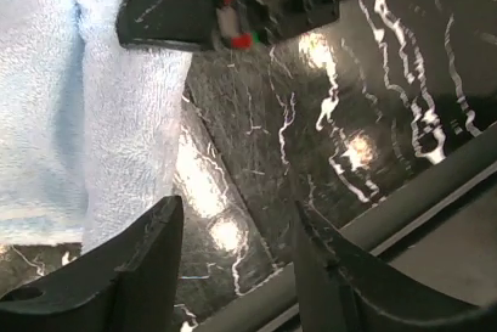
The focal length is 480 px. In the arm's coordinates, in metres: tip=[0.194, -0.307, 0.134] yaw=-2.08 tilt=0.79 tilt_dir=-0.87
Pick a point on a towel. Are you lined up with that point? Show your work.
Towel: pixel (10, 125)
Where the gripper would land if lowered straight down: (175, 168)
Offset right in the image ≈ -0.077 m
Offset up in the image ≈ 0.020 m
Image right, in the arm's axes = (cos(yaw), sin(yaw)) = (cos(-2.08), sin(-2.08)) = (-0.487, -0.873)
Image up, in the arm's axes = (-sin(yaw), cos(yaw)) = (0.873, -0.487)
Move = offset right * image right + offset up * image up = -0.077 * (-0.487, -0.873) + 0.020 * (0.873, -0.487) = (0.055, 0.057) m
Goal = tip + move = (0.194, -0.307) + (0.055, 0.057) = (0.249, -0.250) m
Length of the move = sqrt(0.055^2 + 0.057^2) = 0.079 m
Lined up (within 0.02 m)? 0.079 >= 0.02, so no
